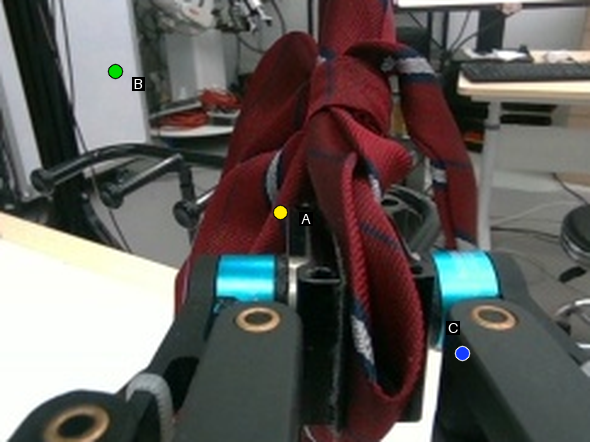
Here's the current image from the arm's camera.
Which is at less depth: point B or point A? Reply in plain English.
Comparing point B and point A, the smaller distance from the camera belongs to point A.
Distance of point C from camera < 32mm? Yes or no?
no
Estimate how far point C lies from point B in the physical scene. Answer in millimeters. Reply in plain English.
The 3D distance between point B and point C comes to 2534mm.
